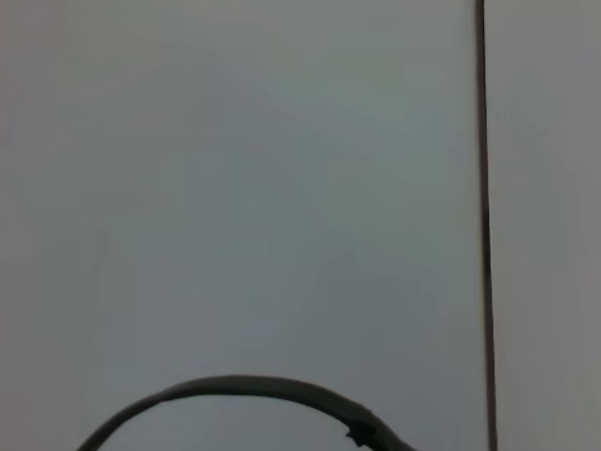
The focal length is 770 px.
What distance is there between the arch near (244,412) and the spot at (588,57)? Answer in a sentence.
The distance is about 306 millimetres.
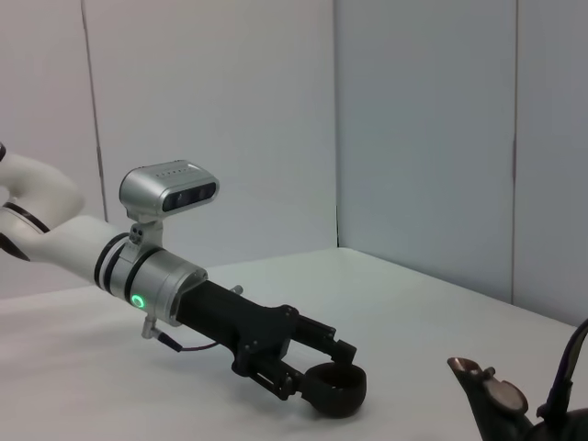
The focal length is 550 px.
What distance is there between the spot at (277,159) and the teacup near (334,393)? Answer in a sentence.
The distance is about 571 millimetres.
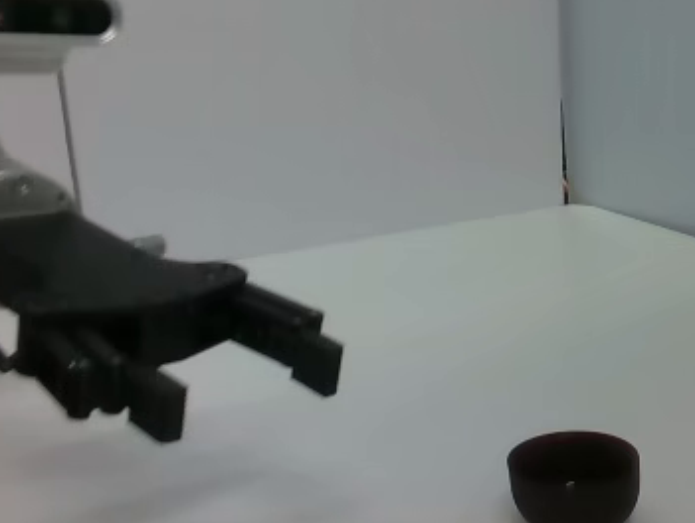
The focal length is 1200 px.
What distance is there between the spot at (38,359) and the spot at (74,147)? Answer in a sentence.
The distance is about 452 millimetres.
